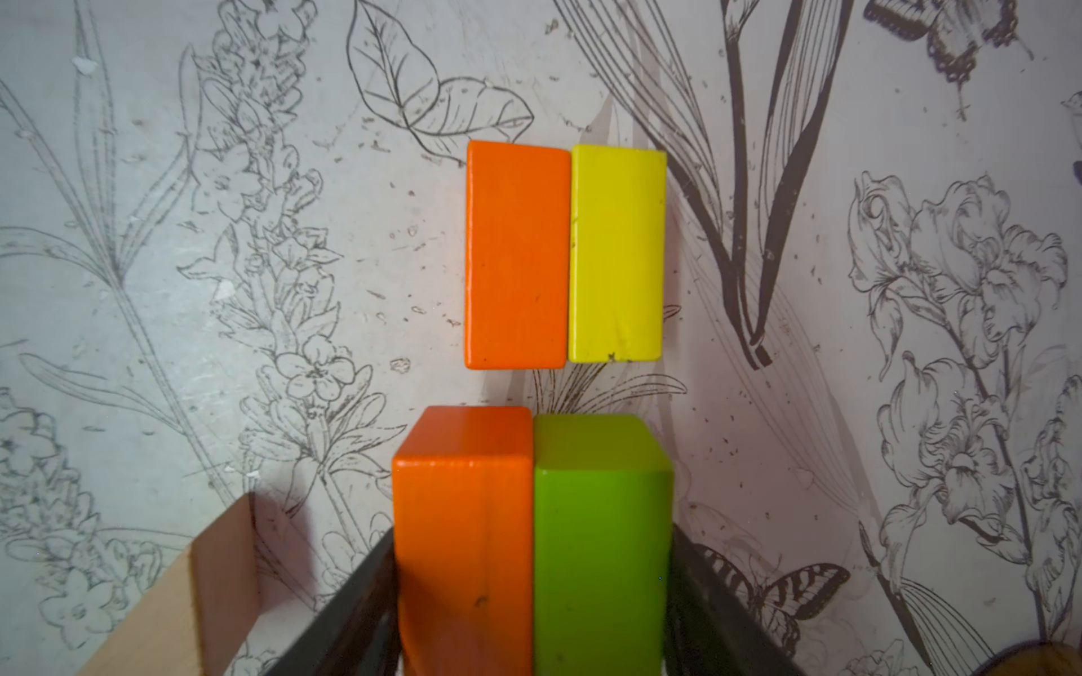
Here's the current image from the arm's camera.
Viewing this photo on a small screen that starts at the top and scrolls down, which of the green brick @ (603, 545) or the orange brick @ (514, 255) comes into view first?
the orange brick

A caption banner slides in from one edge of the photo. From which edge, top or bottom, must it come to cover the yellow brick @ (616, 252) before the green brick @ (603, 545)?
top

